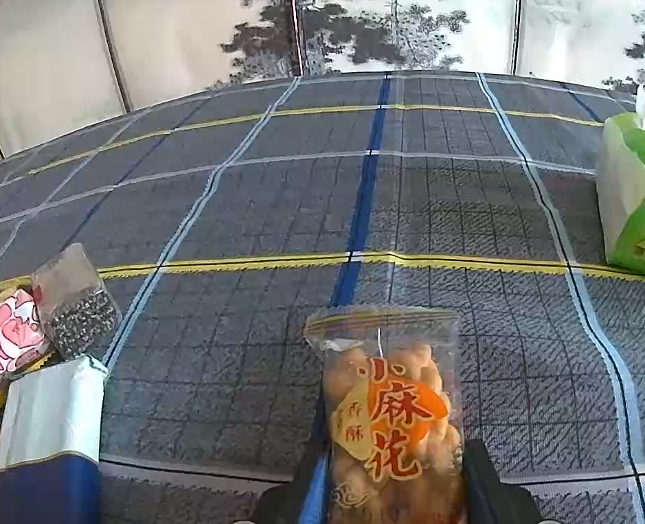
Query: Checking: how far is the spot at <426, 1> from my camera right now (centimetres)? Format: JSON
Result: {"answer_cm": 77.4}
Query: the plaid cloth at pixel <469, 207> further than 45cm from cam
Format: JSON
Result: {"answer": false}
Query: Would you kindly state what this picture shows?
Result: The picture shows a robotic gripper at a transparent bag of snacks on a plaid cloth, with several other packaged items near the left and right edges.
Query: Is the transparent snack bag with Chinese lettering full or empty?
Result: It is full of snacks.
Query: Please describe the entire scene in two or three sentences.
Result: A clear bag of golden-brown snacks with orange Chinese lettering is positioned between two dark gripper fingers, above a grey plaid cloth with blue, white and yellow stripes. On the left are a white and dark blue package, a clear packet of small dark pieces and a pink and white item, while a green and white package is partly visible at the right edge. Behind the cloth is a pale backdrop with dark, tree-like designs.
